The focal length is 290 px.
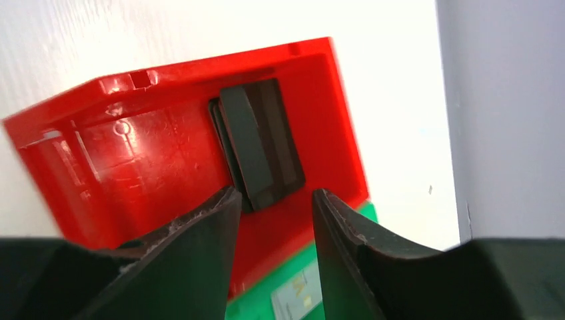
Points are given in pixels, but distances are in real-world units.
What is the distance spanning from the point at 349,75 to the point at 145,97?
216 mm

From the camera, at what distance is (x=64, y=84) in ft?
0.54

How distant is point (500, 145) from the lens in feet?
1.36

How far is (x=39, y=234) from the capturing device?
0.16m

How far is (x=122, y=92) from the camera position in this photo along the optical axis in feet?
0.38

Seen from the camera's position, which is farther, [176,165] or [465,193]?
[465,193]

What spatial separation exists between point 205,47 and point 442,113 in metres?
0.35

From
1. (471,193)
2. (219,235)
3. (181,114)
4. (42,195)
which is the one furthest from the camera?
(471,193)

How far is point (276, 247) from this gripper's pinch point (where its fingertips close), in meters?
0.04

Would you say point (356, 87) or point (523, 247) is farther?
point (356, 87)

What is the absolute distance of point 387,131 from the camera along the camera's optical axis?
1.117ft

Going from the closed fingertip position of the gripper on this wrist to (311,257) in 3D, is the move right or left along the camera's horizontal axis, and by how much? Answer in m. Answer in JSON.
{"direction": "right", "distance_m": 0.021}

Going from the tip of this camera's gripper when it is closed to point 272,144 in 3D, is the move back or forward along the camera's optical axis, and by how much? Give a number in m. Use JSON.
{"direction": "forward", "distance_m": 0.068}

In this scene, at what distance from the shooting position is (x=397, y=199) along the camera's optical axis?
0.35 meters

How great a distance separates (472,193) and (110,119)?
0.51 meters

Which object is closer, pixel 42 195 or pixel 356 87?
pixel 42 195

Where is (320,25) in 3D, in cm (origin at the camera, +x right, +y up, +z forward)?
(3.9, 12.9, 27.7)

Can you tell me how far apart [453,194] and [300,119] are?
0.34 meters

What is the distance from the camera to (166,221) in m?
0.20

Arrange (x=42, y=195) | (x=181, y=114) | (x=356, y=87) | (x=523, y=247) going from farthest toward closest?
(x=356, y=87)
(x=181, y=114)
(x=42, y=195)
(x=523, y=247)

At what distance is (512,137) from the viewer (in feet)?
1.32

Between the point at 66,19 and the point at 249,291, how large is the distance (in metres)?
0.18

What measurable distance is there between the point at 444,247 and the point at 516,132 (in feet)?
0.63

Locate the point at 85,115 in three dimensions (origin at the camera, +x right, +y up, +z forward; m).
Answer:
(-0.091, 0.020, 0.133)

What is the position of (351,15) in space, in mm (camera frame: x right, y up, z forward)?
(75, 151, 302)

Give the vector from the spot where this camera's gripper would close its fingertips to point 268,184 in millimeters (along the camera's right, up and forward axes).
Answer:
(-7, -1, 67)

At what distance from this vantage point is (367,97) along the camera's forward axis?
0.32 m
